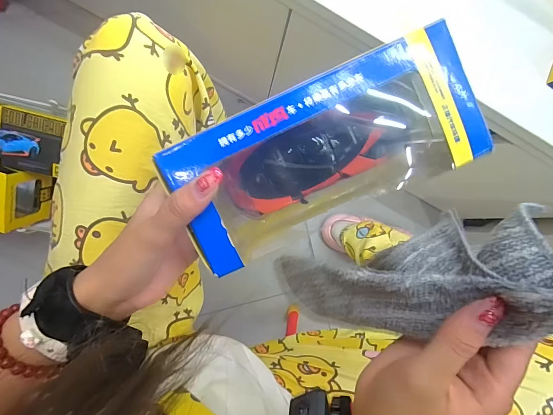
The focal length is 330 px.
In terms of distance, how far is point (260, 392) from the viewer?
1.252 ft

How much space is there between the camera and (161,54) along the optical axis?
0.308 metres

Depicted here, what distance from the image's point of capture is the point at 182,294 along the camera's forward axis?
420 mm

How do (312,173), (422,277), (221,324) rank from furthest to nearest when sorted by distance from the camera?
(221,324), (312,173), (422,277)

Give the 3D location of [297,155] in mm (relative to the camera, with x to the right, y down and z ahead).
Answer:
(16, -41, 253)

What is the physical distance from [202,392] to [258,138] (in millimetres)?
313

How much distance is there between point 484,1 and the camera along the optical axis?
54.8 cm

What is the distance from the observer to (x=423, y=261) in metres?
0.219

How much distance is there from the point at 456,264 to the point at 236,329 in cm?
69.2

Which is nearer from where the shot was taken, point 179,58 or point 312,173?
point 312,173

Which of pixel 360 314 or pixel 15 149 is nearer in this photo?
pixel 360 314

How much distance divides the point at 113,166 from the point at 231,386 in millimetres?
277

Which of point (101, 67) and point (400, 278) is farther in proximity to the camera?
point (101, 67)

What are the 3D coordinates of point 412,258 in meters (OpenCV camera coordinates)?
(0.094, 0.035, 0.225)

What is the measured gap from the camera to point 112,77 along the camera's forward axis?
291 millimetres

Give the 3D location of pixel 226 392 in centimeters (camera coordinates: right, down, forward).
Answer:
(-5.7, 21.2, 37.3)

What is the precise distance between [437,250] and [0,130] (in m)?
0.712

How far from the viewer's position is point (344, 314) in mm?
270

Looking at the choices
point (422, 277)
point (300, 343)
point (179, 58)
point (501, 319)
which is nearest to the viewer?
point (501, 319)

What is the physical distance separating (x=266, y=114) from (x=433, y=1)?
581 millimetres

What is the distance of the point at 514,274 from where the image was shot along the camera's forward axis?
0.171 meters

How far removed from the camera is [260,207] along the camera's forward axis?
25.9cm

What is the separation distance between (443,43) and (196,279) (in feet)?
1.229
